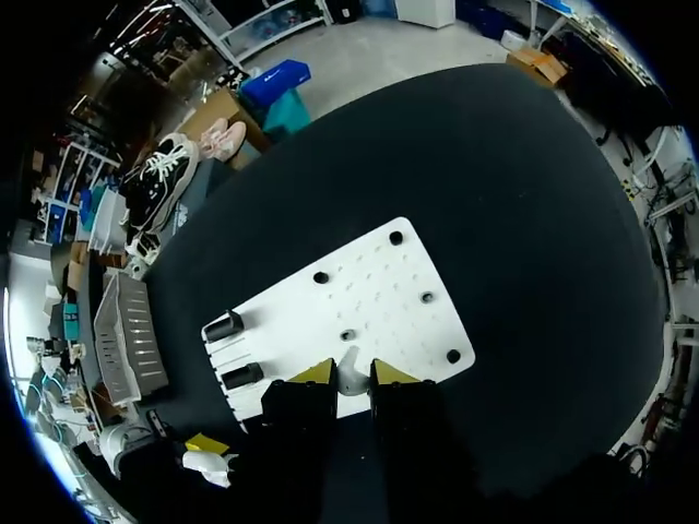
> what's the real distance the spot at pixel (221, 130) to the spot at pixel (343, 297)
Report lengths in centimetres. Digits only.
82.4
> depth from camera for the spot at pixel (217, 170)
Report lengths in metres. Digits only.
0.509
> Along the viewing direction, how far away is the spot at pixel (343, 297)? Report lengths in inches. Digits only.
8.6
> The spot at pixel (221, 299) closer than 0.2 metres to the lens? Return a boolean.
False
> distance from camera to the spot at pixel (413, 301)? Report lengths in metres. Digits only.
0.204
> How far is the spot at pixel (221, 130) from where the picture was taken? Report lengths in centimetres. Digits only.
61.4
